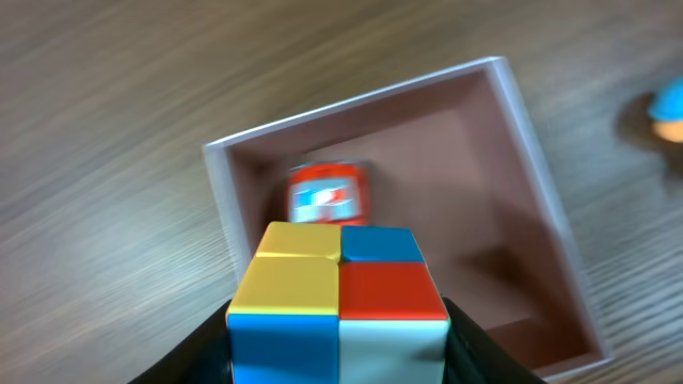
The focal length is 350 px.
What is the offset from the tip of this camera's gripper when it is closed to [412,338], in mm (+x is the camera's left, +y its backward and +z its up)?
(-17, 18, 1)

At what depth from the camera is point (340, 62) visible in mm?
315

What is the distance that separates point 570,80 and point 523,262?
0.17m

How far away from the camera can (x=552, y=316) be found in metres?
0.27

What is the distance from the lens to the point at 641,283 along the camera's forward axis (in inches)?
11.08

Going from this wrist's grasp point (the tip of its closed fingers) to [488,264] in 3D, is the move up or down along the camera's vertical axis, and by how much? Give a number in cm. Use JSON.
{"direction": "down", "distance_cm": 2.6}

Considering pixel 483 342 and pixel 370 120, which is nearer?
pixel 483 342

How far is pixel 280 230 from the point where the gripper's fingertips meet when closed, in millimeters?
32

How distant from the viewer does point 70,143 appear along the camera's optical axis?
32.1 centimetres

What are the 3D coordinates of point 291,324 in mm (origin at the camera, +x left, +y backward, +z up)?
(11, -75, -28)

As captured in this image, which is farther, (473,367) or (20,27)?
(20,27)

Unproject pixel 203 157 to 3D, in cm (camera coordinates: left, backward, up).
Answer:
(12.5, -31.2, 3.2)

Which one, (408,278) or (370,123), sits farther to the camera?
(370,123)

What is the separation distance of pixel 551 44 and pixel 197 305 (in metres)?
0.39

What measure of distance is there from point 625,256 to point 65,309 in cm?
48.4

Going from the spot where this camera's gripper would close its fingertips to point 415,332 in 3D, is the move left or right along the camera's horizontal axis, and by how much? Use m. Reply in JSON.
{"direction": "right", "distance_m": 0.017}

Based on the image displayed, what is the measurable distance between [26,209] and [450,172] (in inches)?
15.27

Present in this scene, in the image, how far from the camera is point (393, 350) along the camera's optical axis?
3.05 inches

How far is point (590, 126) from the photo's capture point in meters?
0.30

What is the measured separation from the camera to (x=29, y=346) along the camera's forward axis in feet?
0.99

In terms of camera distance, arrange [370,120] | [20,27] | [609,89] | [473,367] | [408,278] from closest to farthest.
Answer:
[473,367] < [408,278] < [370,120] < [609,89] < [20,27]

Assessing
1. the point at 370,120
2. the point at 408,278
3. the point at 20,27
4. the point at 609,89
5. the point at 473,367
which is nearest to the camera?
the point at 473,367

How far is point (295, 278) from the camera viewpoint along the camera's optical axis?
0.281ft

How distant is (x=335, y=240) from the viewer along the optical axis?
105 millimetres

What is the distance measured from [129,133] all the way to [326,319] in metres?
0.32

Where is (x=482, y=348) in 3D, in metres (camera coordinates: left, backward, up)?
(-0.027, -0.066, -0.030)

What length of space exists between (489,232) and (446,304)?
0.23 m
